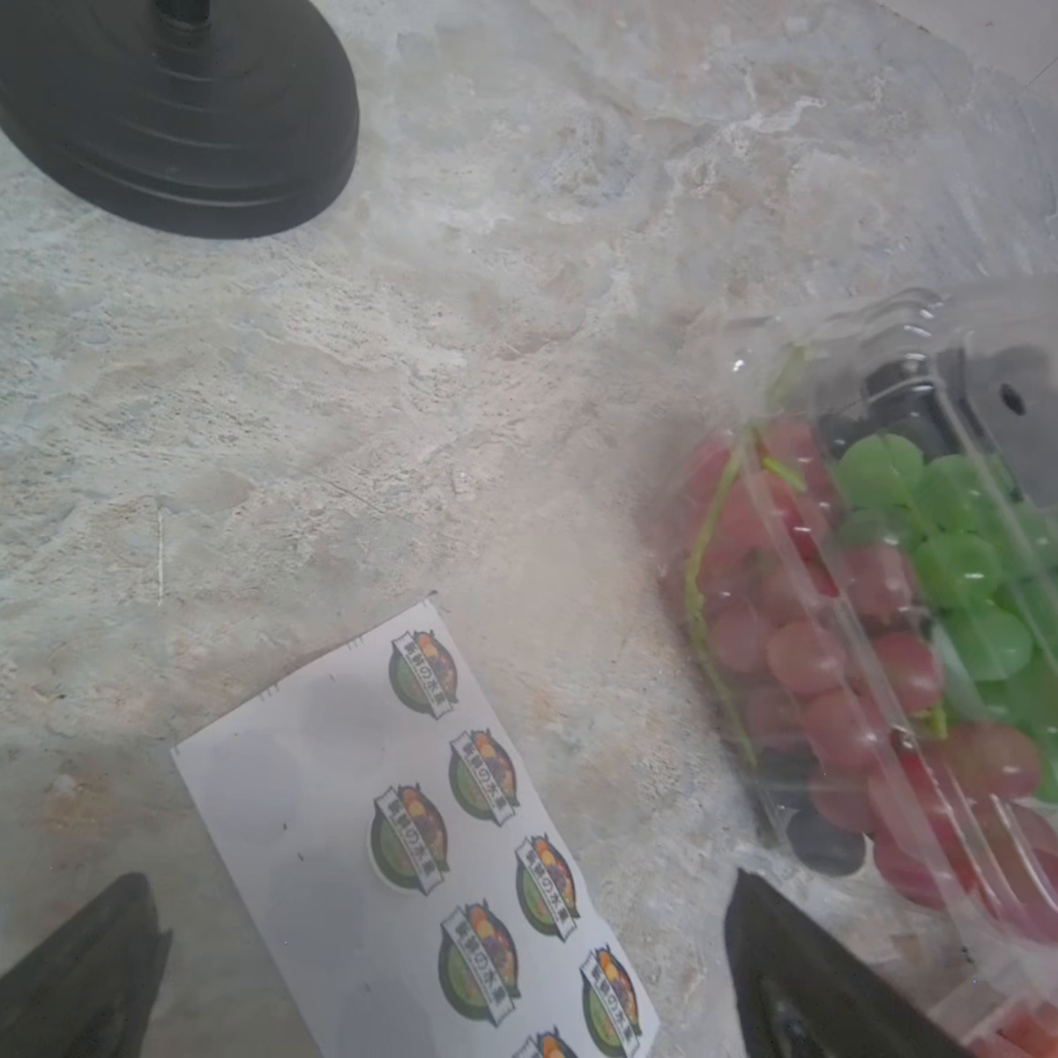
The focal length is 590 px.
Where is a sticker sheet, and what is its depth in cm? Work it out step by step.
Pixel: (317, 733)
Edges: (278, 968), (550, 820)
Size in pixels = √((550 − 278)² + (968 − 820)²) = 310 px
Actual size ≈ 7.0 cm
Depth = focal length × actual size / size in pixels = 590 × 7.0 / 310 = 13.3 cm
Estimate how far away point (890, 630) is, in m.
0.148
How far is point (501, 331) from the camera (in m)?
0.204
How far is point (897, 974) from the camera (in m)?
0.172
